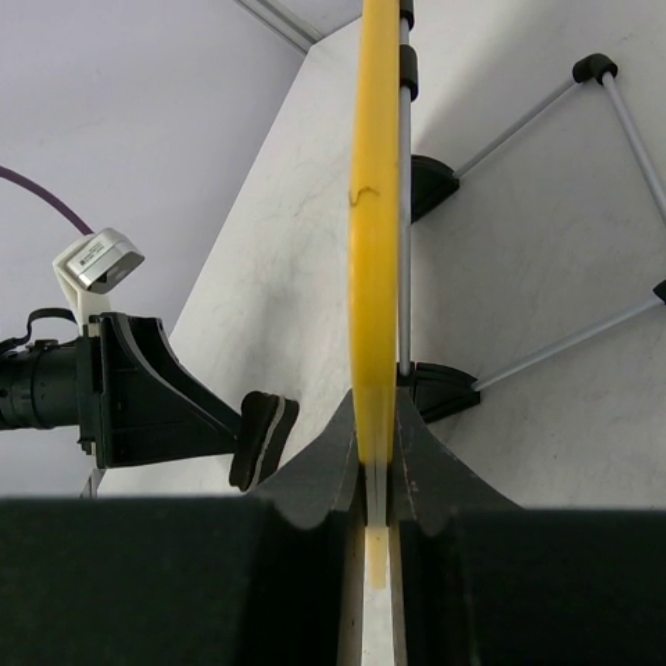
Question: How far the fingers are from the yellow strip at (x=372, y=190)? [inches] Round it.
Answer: 3 in

